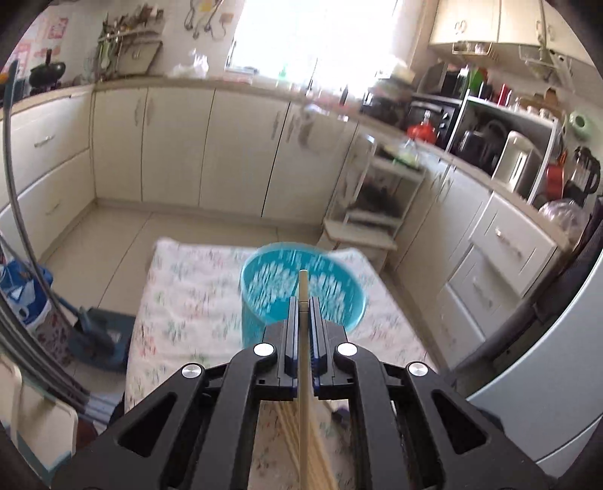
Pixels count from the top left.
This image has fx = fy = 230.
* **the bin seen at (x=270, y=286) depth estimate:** 280 mm
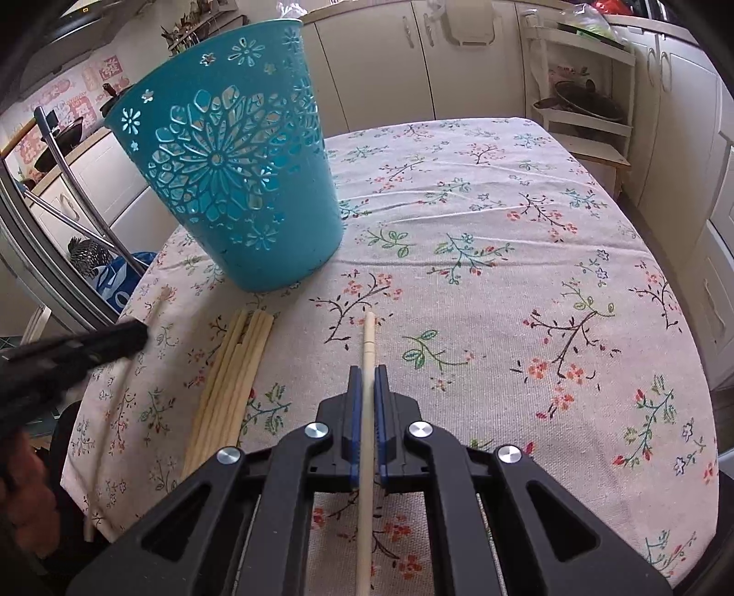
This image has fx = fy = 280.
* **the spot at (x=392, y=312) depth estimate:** 153 mm
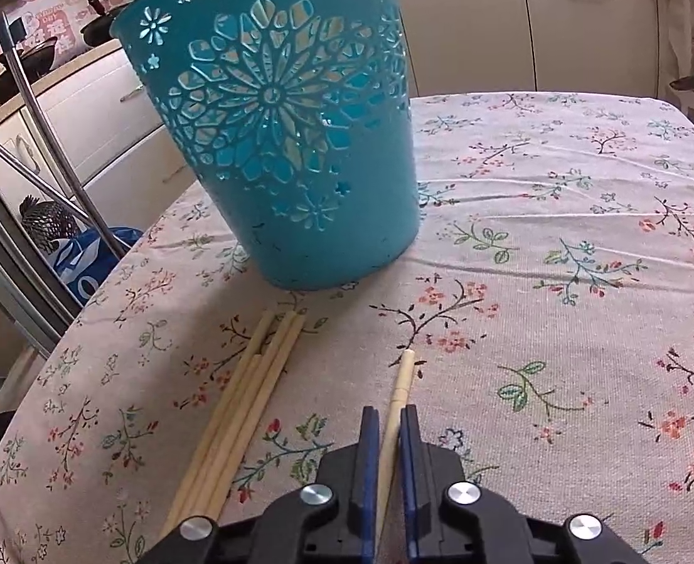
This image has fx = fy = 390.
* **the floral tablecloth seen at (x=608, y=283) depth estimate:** 141 mm
